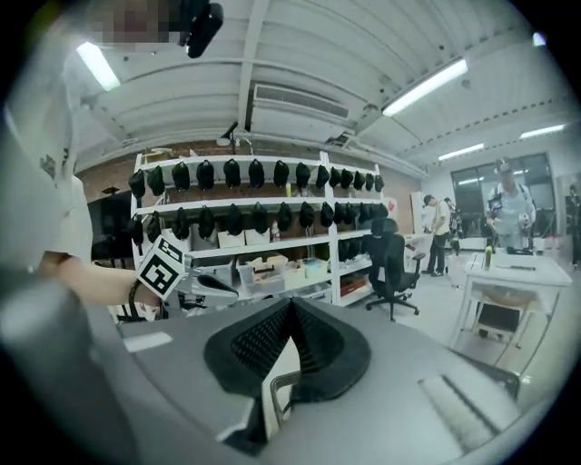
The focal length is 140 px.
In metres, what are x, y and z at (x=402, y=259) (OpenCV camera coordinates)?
(1.086, 0.293, 1.135)

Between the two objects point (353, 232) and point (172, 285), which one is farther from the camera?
point (353, 232)

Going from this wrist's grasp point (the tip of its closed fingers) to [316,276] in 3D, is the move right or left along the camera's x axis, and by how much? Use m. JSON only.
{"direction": "right", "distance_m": 0.252}

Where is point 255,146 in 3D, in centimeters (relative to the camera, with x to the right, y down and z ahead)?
(-56.3, -124.4, 183.1)

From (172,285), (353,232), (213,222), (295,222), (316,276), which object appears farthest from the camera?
(295,222)

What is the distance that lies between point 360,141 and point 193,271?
10.938 ft

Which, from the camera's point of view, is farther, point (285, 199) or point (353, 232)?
point (353, 232)

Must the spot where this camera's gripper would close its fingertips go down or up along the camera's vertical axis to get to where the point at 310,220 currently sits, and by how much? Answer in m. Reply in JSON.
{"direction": "up", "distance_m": 0.145}

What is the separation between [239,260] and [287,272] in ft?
1.57

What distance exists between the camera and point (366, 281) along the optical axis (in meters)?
1.86

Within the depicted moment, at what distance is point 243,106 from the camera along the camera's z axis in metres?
1.27

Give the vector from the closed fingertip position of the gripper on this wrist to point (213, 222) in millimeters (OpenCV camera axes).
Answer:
(-651, -117, 938)

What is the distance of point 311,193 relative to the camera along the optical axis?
1.89 meters

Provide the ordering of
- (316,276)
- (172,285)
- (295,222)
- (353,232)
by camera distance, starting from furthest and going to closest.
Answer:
(295,222)
(353,232)
(316,276)
(172,285)

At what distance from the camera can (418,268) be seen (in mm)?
1158

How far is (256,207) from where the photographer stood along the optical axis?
1.15 metres

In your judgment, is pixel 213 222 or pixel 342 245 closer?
pixel 213 222

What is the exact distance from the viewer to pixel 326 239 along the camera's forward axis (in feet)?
4.70

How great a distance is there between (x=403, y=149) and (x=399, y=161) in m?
0.55

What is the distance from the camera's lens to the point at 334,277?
1.46 metres

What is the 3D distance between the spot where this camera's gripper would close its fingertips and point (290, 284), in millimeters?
1287

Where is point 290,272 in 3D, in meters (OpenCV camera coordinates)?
(-0.022, 0.420, 1.300)

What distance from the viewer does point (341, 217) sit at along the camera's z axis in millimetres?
1439

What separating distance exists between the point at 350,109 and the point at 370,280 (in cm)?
244.8

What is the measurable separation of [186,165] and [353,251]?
1883 mm

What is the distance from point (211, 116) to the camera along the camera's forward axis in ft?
4.76

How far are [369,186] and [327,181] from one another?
72.4cm
